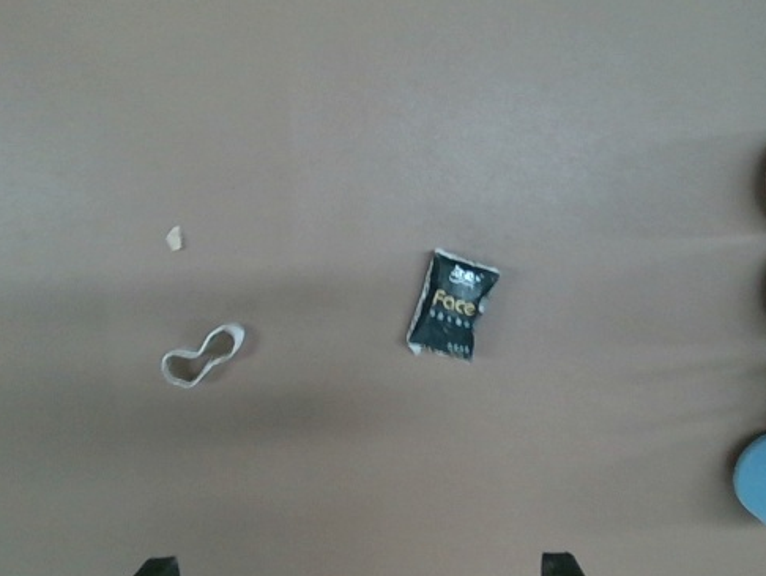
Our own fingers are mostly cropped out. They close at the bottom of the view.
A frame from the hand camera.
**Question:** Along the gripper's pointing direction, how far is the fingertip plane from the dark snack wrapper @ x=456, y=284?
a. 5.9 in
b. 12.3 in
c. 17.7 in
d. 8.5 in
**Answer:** b

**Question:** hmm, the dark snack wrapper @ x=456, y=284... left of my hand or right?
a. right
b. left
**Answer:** a

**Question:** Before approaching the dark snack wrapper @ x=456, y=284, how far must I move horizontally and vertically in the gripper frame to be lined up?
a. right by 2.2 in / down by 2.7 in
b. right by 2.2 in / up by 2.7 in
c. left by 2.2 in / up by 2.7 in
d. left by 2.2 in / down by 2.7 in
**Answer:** b

